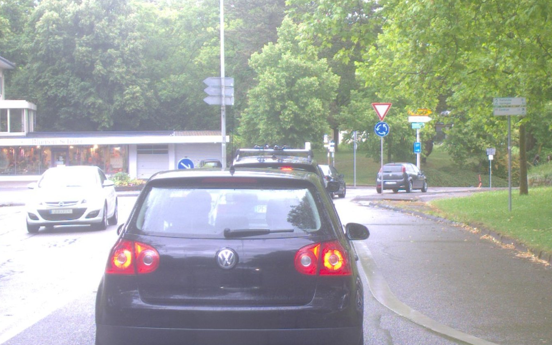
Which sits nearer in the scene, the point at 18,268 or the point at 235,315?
the point at 235,315

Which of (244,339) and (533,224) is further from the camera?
(533,224)

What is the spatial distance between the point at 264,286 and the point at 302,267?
0.34 meters

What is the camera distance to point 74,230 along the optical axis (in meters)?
31.6

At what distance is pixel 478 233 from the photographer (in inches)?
1221

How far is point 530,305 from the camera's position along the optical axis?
51.5 ft

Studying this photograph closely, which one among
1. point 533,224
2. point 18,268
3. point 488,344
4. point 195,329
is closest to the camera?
point 195,329

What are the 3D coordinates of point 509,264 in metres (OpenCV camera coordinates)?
(3.71, 1.45, 22.25)

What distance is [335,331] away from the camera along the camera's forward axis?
8.48 metres

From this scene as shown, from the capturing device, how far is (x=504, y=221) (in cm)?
3266

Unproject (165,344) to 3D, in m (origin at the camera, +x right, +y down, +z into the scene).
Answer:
(-0.66, 1.02, 8.37)

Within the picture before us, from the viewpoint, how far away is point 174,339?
27.2ft

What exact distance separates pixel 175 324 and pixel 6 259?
14.9 meters

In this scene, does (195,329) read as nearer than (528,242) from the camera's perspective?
Yes

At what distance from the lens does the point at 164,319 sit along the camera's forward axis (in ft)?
27.4

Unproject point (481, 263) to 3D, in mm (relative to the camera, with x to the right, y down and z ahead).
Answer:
(3191, 1408, 21783)

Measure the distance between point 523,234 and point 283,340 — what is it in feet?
65.8

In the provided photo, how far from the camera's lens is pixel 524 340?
40.6ft

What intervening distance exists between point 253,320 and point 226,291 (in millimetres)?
241

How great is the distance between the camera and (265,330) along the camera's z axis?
836cm

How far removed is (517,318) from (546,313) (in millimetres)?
703

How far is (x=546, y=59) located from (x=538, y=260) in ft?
57.1

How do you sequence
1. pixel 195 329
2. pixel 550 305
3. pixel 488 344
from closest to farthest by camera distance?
1. pixel 195 329
2. pixel 488 344
3. pixel 550 305
